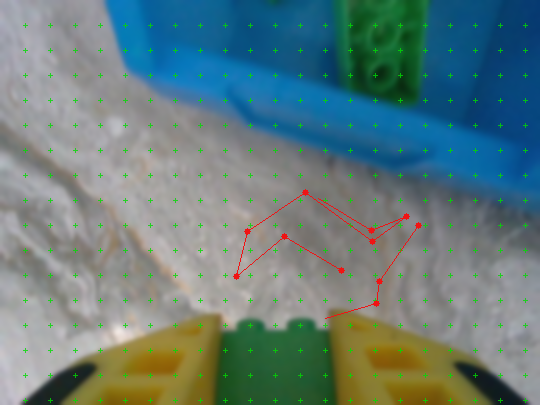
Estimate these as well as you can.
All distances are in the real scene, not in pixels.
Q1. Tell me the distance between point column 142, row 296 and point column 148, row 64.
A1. 4.6 in

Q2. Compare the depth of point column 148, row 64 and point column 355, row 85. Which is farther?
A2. point column 355, row 85

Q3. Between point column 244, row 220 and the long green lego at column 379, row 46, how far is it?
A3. 3.9 in

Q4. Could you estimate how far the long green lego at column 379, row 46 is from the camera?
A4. 5.2 in

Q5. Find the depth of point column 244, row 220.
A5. 6.7 in

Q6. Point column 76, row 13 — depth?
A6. 7.1 in

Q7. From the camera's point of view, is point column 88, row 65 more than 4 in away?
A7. yep

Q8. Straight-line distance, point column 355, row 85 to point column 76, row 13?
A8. 6.2 in

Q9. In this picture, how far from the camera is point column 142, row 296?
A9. 6.8 in

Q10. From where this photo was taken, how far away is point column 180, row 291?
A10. 6.8 in

